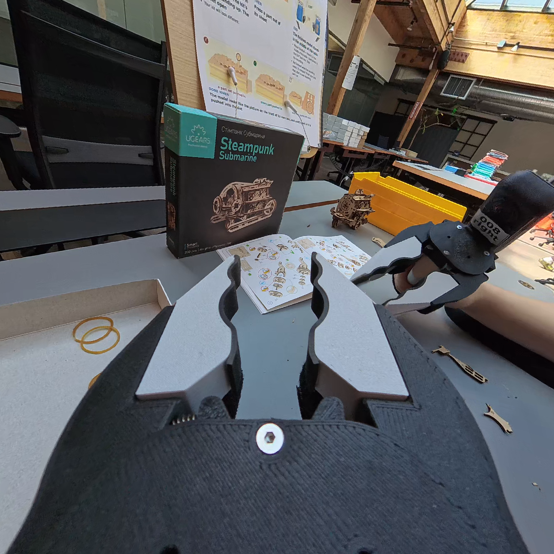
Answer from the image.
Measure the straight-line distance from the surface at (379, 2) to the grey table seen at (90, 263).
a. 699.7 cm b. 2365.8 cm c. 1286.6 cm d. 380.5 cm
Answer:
a
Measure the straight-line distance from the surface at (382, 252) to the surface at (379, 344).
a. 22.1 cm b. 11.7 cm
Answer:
a
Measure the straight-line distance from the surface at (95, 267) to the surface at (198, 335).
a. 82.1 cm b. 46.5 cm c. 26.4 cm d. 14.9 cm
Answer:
c
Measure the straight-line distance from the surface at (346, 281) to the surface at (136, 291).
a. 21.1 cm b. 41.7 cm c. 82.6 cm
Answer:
a
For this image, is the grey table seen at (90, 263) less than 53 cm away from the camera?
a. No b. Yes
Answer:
b
